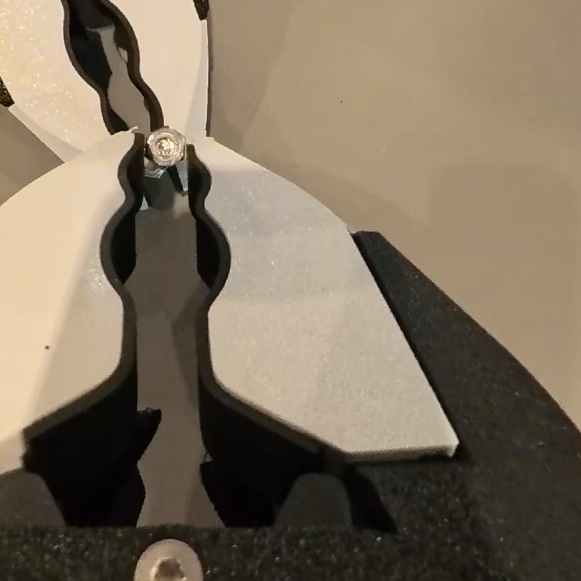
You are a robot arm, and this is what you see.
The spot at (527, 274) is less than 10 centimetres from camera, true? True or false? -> false
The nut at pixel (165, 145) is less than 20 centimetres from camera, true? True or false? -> true
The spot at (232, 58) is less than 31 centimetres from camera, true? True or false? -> true
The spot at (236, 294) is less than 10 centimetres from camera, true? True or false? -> true
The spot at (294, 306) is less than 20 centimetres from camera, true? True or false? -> true
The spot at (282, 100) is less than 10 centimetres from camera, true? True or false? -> false
